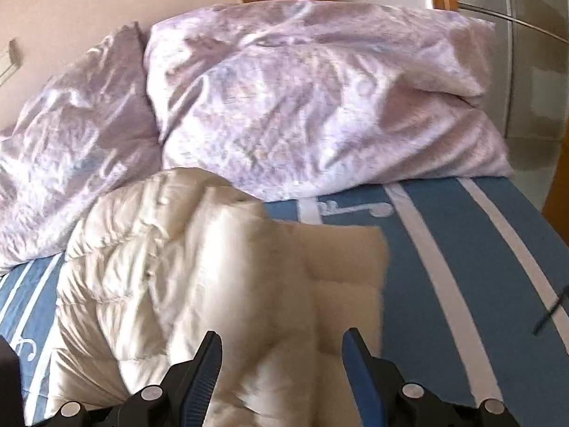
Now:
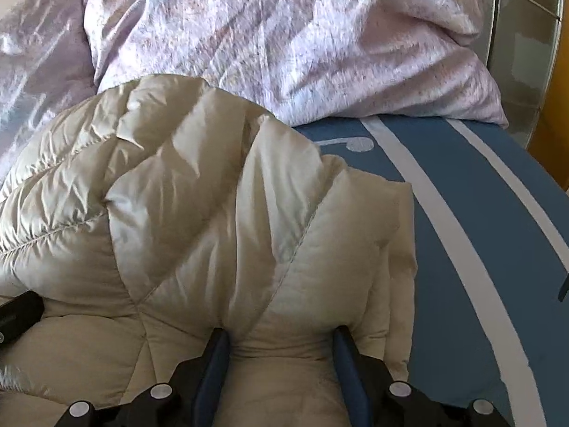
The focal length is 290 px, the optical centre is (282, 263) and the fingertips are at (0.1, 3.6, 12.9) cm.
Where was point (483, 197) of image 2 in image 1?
[477, 248]
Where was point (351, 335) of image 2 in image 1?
[361, 337]
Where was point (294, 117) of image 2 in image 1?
[330, 186]
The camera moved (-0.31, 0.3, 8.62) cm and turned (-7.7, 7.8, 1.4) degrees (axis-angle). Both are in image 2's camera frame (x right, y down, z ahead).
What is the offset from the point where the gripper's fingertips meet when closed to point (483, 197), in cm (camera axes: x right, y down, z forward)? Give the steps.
In image 1: (477, 248)
Lens distortion: large, but it mostly cancels out here
Without the rotation = (477, 248) rotated by (7.7, -7.8, -1.4) degrees = (426, 207)
Disparity in x = 426 − 483 = -57 px
Pixels from centre = 426 − 282 = 144 px
Depth = (focal length × move right − pixels from centre × move ahead) ÷ disparity = (290 × (-0.31) − 144 × 8.62) ÷ (-57) = (-89.9 − 1241.28) ÷ (-57) = -1331.18 ÷ (-57) = 23.4 cm
Right of the camera ≈ 20.2 cm
Down from the camera ≈ -6.6 cm
Offset = (right, down, depth) − fingertips = (20.2, -6.6, 23.4) − (0.1, 3.6, 12.9) = (20.1, -10.2, 10.5) cm
If I closed now, would that point be between the fingertips? no
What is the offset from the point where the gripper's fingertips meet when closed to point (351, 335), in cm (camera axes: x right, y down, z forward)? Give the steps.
In image 1: (361, 337)
Lens distortion: too large to triangulate
Depth ≈ 11.0 cm
Right of the camera = (x − centre x) × depth ÷ focal length = (351 − 282) × 11.0 ÷ 290 = 2.6 cm
Down from the camera = (y − centre y) × depth ÷ focal length = (335 − 263) × 11.0 ÷ 290 = 2.7 cm
Offset = (right, down, depth) − fingertips = (2.6, 2.7, 11.0) − (0.1, 3.6, 12.9) = (2.5, -0.9, -1.9) cm
If I closed now, would that point be between the fingertips? maybe
